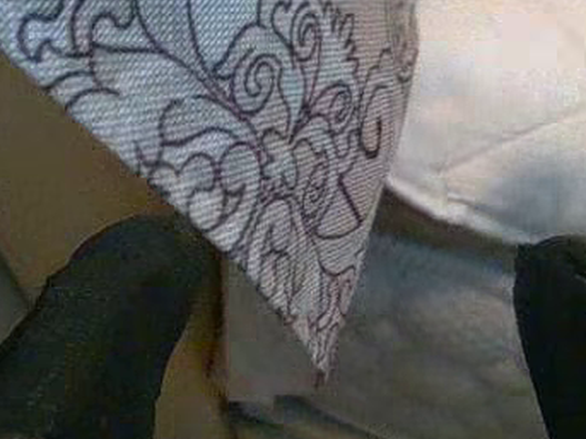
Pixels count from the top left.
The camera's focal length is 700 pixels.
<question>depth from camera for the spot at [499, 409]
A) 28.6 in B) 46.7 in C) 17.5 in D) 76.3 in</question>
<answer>C</answer>
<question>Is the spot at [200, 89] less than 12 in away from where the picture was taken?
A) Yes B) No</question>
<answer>A</answer>
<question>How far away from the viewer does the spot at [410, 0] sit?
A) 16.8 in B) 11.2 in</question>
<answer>B</answer>
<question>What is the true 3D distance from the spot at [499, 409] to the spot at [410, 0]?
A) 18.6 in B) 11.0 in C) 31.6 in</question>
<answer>B</answer>
